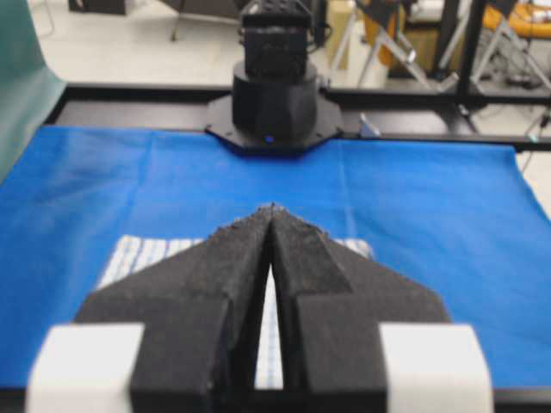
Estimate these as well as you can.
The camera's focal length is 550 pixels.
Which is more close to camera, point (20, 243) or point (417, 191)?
Point (20, 243) is closer to the camera.
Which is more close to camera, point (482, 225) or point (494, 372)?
Point (494, 372) is closer to the camera.
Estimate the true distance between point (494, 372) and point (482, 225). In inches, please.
Roughly 9.2 in in a straight line.
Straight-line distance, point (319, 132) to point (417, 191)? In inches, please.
They're about 6.8 in apart.
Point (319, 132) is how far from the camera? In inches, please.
Roughly 31.8 in from the viewpoint.
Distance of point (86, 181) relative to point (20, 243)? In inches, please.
About 5.5 in.
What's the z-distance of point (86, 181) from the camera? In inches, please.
It's 28.4 in away.
